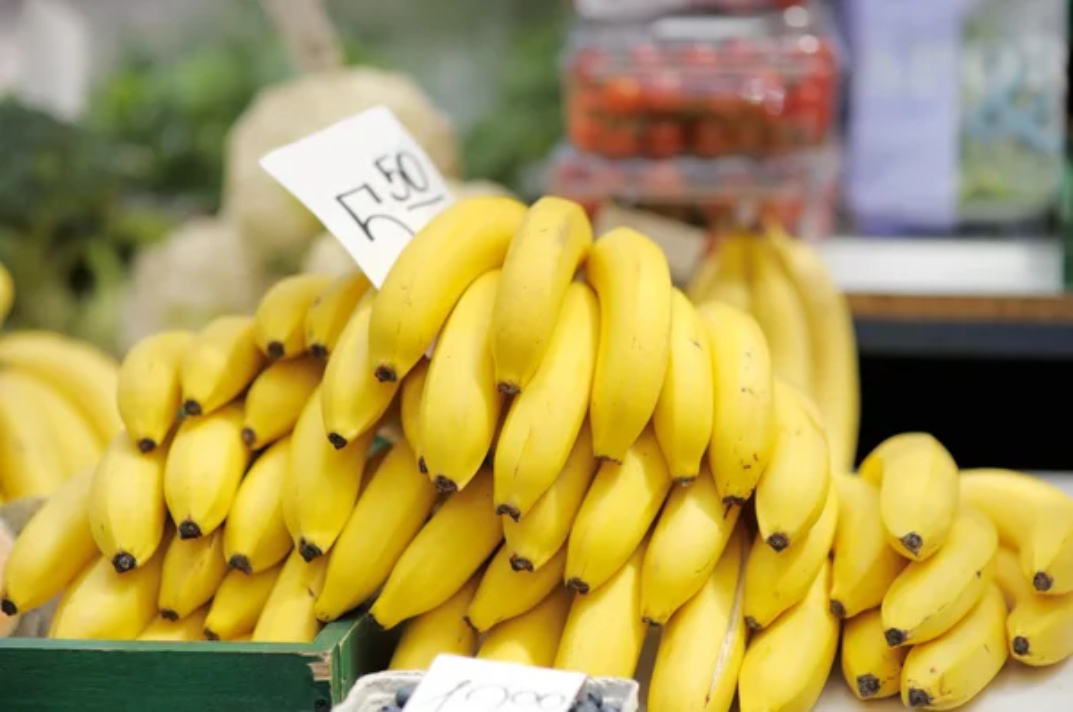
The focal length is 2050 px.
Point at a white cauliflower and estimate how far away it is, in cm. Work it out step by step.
Position in the image: (301, 120)
Endpoints: (226, 210), (415, 84)
Size in the image = sqrt((415 - 226)^2 + (210 - 84)^2) = 227 px
True size: about 18.3 cm
Distance from the camera = focal length * true size / size in the image = 2050 * 18.3 / 227 = 165.3 cm
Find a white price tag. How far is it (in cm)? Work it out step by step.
Position in the image: (363, 185)
Endpoints: (299, 140), (422, 226)
Size in the image = sqrt((422 - 299)^2 + (226 - 140)^2) = 150 px
True size: about 8.3 cm
Distance from the camera = focal length * true size / size in the image = 2050 * 8.3 / 150 = 113.4 cm
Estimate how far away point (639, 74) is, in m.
1.608
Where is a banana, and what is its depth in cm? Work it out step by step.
Position in the image: (827, 346)
Endpoints: (800, 240), (852, 467)
Size in the image = sqrt((852 - 800)^2 + (467 - 240)^2) = 233 px
True size: about 16.4 cm
Distance from the camera = focal length * true size / size in the image = 2050 * 16.4 / 233 = 144.3 cm
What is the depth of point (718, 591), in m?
1.071
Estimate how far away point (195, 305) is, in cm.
168.9
